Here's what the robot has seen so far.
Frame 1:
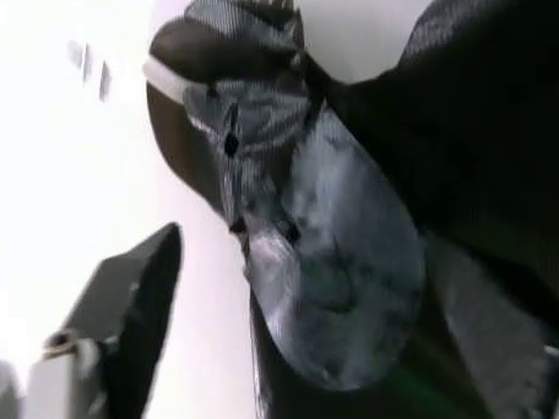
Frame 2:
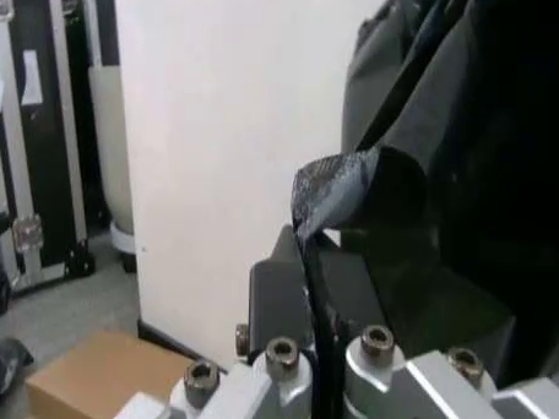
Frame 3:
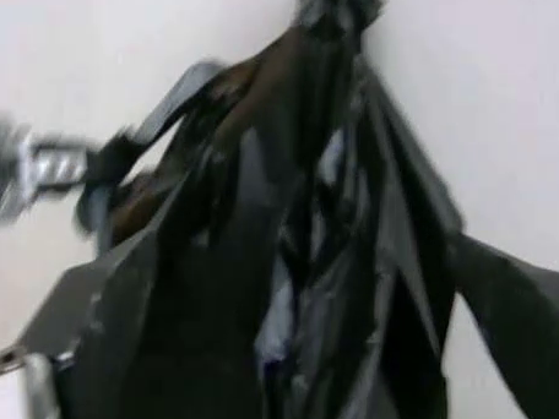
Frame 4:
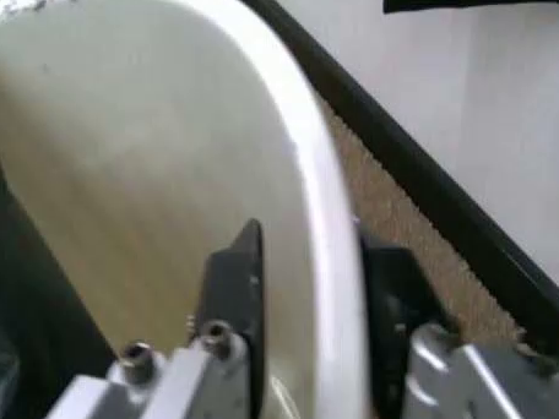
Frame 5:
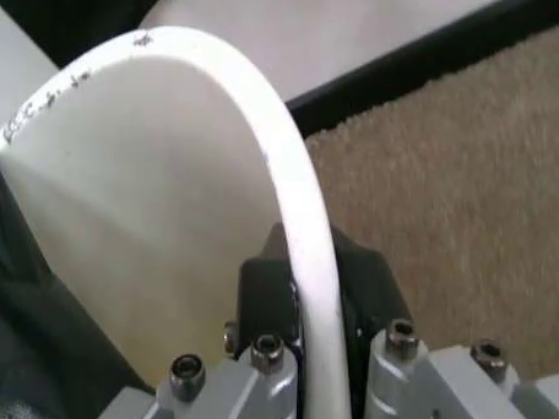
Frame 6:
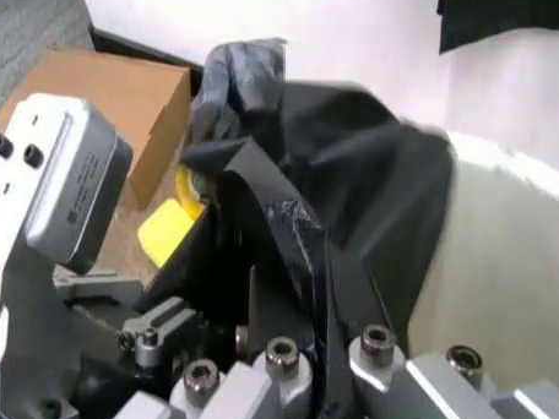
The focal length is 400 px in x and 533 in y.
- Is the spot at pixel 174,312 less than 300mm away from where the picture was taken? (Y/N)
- Y
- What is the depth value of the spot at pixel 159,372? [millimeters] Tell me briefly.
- 136mm from the camera.
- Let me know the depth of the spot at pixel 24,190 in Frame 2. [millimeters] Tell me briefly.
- Estimated at 1127mm.
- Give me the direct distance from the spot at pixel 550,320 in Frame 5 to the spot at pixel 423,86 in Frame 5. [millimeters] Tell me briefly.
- Straight line: 233mm.
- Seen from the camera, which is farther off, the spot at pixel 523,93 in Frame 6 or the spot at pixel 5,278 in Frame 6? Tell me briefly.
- That would be the spot at pixel 523,93 in Frame 6.
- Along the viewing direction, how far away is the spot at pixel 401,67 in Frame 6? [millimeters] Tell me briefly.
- Around 511mm.
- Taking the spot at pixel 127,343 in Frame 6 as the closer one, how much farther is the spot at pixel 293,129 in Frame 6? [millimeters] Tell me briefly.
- Around 43mm, I think.
